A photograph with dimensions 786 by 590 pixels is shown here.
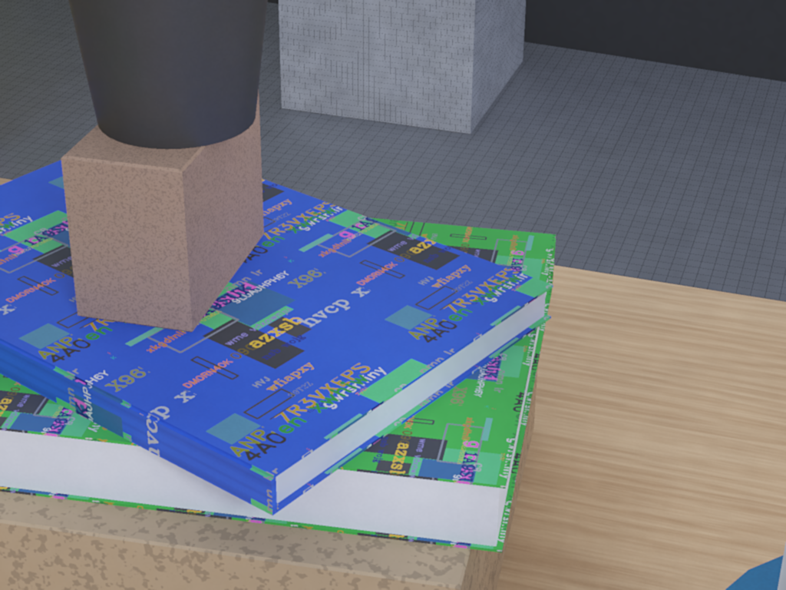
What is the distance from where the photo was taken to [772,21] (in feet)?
11.346

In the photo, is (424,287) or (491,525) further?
(424,287)

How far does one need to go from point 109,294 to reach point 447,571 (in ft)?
0.481

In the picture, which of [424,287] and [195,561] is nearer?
[195,561]

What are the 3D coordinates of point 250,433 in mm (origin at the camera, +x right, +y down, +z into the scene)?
(-43, 41, 458)

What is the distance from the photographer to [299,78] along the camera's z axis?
10.795ft

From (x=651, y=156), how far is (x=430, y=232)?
2600mm

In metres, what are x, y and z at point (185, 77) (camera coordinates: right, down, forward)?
(-0.065, -0.068, 0.479)

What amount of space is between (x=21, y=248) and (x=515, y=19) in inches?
117.68

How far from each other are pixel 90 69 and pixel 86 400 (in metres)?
0.106

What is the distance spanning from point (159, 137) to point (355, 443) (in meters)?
0.117

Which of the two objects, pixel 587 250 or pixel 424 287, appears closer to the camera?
pixel 424 287

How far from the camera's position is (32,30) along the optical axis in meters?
3.770

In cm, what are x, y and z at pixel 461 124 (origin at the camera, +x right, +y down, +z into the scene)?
(14.5, -35.8, 322.0)

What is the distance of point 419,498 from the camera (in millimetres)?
469

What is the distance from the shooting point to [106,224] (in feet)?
1.629

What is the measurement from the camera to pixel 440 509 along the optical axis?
0.470 m

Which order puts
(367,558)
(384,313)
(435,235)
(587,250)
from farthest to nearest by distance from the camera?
(587,250), (435,235), (384,313), (367,558)

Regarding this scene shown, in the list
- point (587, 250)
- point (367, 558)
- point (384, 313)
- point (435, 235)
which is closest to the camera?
point (367, 558)

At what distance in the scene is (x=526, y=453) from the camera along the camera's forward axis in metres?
0.649

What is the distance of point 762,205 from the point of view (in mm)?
2943

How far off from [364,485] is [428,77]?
2.771m

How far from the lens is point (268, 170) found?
3.062 metres
